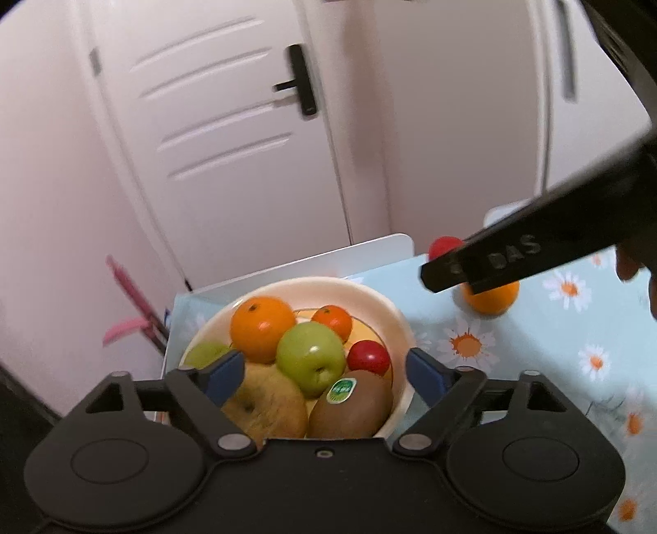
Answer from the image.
which of the spot at (92, 103) and the spot at (458, 325) does the camera see from farther away
the spot at (92, 103)
Which is closer: the spot at (353, 190), the spot at (295, 362)?
the spot at (295, 362)
At what distance from the camera does the spot at (226, 326) appear, in inches?
11.4 in
Looking at this photo, what's the depth of the spot at (463, 75), in inches?
18.7 in
Checking: how far is the spot at (442, 323) from my camera right now, in inches?
10.7 in
